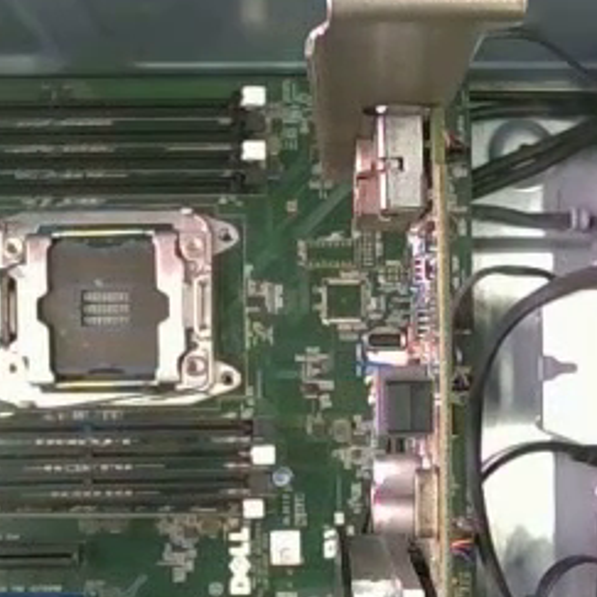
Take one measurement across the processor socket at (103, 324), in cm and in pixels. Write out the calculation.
True span ~ 7.3 cm
Edge pixels: (102, 212), (105, 398)
Apparent span = sqrt((105 - 102)**2 + (398 - 212)**2) = 186 px
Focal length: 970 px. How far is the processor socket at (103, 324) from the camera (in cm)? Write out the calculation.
Depth = focal length * true span / apparent span = 970 * 7.3 / 186 = 38.1 cm
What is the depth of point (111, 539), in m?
0.379
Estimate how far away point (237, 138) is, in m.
0.375
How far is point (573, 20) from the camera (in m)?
0.329
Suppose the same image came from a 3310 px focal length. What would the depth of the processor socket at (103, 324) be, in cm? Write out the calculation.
Depth = focal length * true span / apparent span = 3310 * 7.3 / 186 = 129.9 cm
